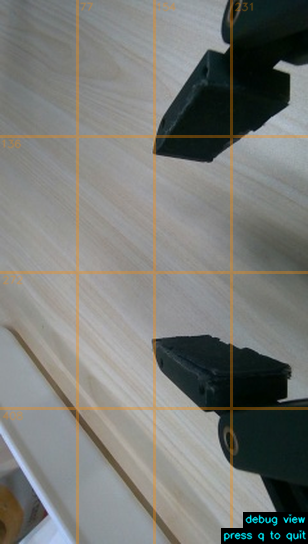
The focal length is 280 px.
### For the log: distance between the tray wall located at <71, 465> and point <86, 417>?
3.7 cm

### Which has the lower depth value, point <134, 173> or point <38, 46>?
point <134, 173>

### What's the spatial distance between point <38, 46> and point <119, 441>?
28.7 cm

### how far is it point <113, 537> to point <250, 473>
7.1 cm

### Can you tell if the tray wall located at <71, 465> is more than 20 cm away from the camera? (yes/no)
no

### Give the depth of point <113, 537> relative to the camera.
12.9 cm

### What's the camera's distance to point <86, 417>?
18.3 cm

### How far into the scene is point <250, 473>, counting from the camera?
13.4 cm

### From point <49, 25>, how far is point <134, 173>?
14.4 cm

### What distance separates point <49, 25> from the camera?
20.5 cm

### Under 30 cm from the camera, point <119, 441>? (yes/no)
yes

